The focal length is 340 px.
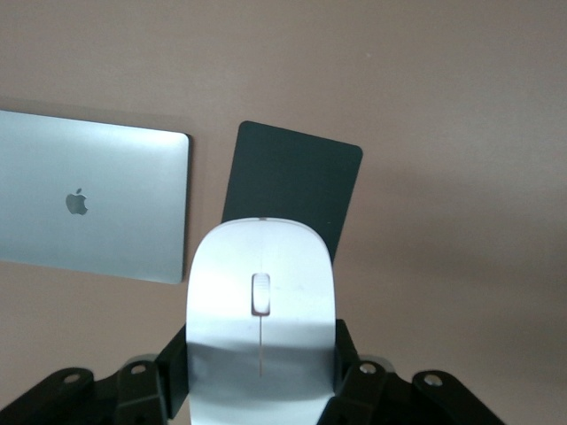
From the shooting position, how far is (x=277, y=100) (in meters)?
0.435

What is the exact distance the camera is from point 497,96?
425 millimetres

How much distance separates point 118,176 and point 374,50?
36.7cm

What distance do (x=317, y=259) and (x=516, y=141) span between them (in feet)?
1.411

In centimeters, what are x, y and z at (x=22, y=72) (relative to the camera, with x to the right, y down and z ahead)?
(-34.0, -18.6, 43.9)

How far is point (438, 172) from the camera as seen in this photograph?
44.9cm

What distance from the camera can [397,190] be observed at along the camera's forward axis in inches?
17.97

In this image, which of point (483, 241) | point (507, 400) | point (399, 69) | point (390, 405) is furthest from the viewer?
point (507, 400)

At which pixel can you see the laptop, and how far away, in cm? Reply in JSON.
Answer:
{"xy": [89, 208], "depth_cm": 46.9}

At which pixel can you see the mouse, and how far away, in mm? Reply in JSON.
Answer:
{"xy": [261, 305], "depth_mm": 128}

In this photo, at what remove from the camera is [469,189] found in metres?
0.453

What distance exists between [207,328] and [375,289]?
0.398 meters

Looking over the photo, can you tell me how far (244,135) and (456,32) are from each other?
286 mm

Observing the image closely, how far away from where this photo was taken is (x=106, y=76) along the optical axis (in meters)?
0.437

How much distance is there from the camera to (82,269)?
1.619 feet

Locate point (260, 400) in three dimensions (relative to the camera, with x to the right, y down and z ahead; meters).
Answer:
(-0.010, 0.069, 0.128)

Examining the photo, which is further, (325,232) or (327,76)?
(325,232)

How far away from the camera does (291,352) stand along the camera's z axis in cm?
12.8

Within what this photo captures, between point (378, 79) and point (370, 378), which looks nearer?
point (370, 378)
